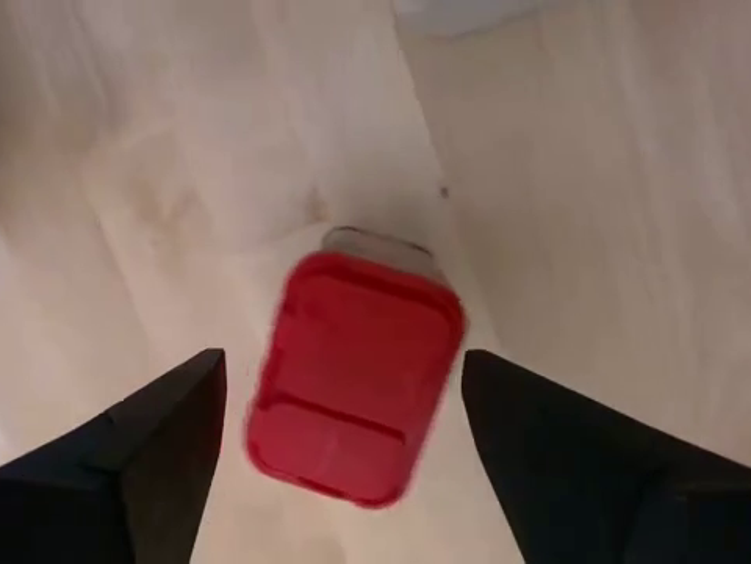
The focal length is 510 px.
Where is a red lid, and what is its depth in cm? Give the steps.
Position in the image: (354, 381)
Edges: (320, 490), (387, 267)
Apparent size = sqrt((387 - 320)^2 + (490 - 267)^2) = 233 px
Real size: about 6.3 cm
Depth = focal length * real size / apparent size = 510 * 6.3 / 233 = 13.8 cm
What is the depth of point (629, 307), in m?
0.19
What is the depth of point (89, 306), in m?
0.23
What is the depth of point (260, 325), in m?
0.22
